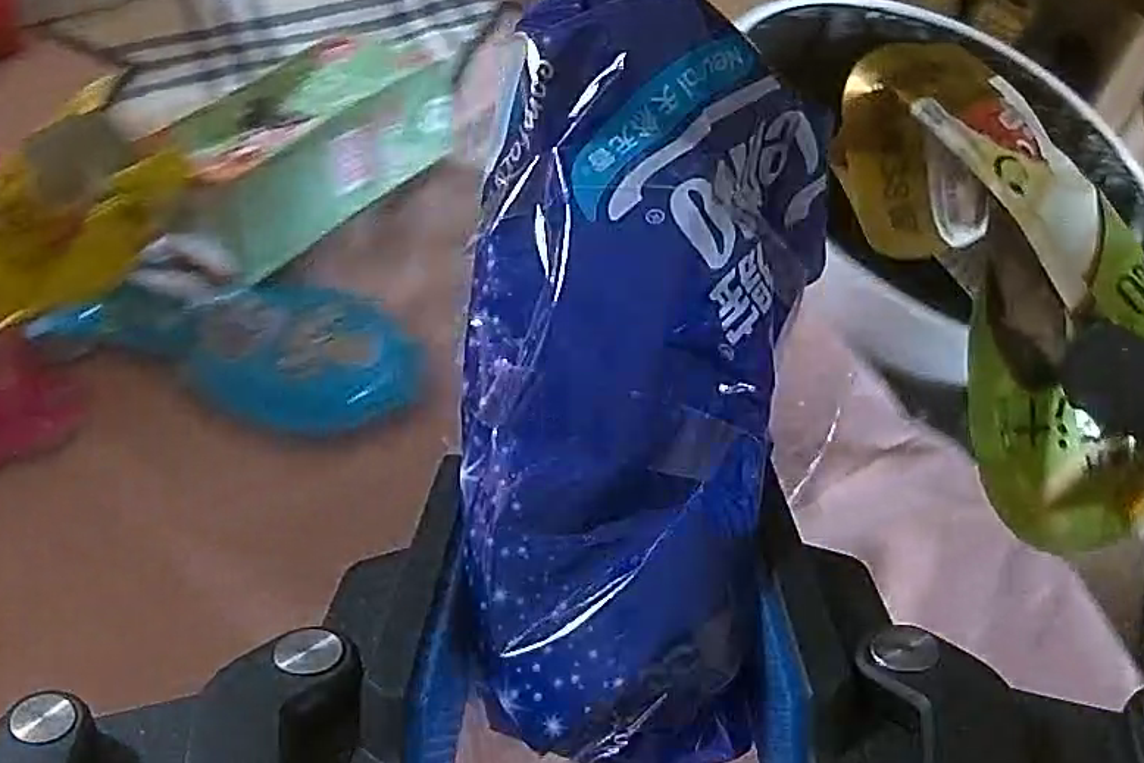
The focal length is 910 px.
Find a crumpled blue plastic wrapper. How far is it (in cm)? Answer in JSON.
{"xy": [637, 332], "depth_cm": 10.7}
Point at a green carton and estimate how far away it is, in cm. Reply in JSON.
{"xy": [328, 156], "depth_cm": 24.6}
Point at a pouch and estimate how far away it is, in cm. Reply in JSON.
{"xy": [1022, 455], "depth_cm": 16.4}
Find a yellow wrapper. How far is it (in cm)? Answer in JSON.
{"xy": [78, 215], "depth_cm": 19.4}
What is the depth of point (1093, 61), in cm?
116.6
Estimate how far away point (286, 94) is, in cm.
26.0
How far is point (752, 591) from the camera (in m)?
0.099
